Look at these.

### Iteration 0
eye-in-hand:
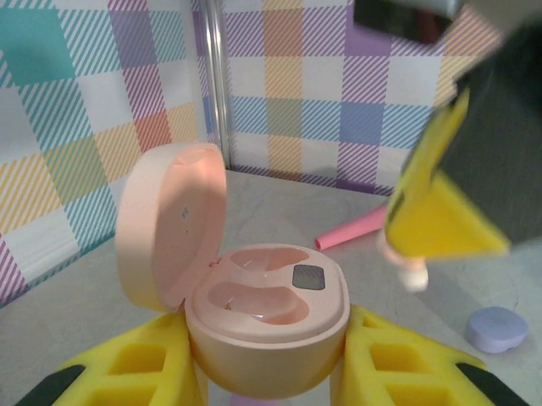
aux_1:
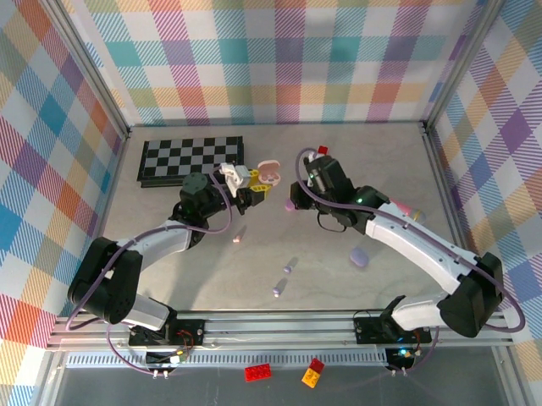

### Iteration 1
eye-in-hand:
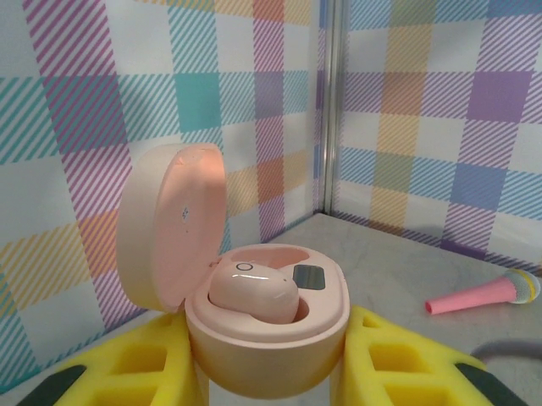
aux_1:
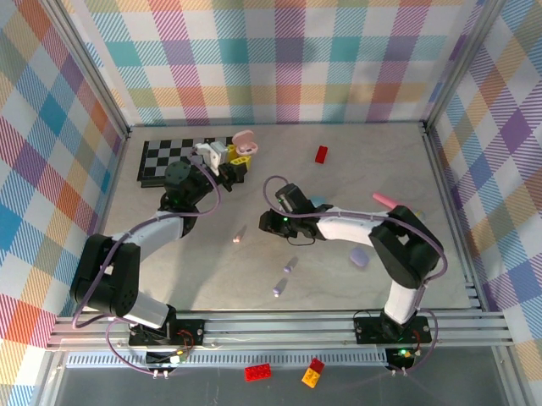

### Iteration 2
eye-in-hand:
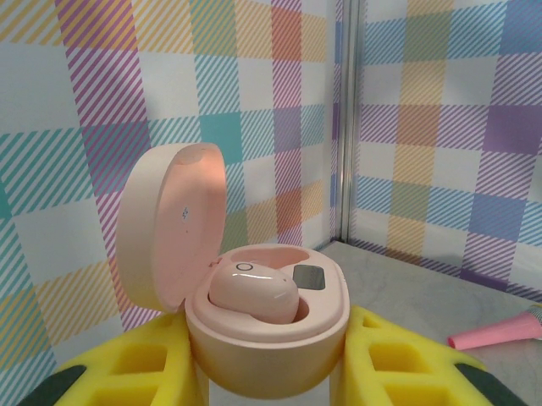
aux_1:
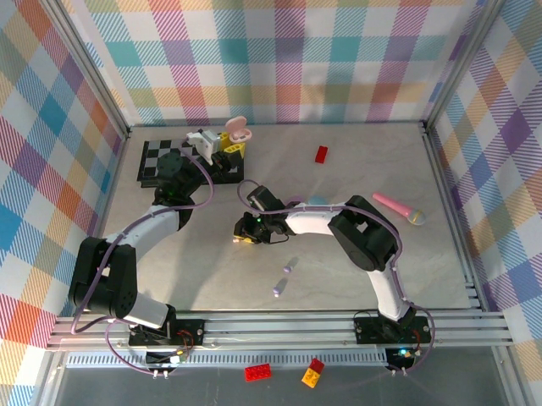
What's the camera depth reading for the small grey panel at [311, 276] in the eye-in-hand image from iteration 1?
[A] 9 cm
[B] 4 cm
[A]
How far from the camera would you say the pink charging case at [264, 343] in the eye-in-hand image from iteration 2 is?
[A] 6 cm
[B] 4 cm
[A]
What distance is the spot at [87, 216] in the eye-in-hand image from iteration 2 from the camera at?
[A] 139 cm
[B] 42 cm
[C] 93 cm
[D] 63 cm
[B]
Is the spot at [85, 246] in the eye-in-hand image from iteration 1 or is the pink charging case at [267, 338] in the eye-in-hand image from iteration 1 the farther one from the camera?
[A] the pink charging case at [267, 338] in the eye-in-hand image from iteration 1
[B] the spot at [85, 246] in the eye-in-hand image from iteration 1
[B]
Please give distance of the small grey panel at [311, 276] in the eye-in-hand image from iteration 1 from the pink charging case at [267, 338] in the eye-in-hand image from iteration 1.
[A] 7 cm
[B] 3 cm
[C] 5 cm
[B]
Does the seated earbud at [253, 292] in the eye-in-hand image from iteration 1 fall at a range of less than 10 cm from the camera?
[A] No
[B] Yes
[B]
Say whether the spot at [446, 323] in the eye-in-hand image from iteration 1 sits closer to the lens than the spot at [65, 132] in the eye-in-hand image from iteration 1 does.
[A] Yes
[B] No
[B]
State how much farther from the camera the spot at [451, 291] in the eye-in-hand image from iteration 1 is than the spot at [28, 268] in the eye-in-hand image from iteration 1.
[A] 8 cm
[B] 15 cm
[B]
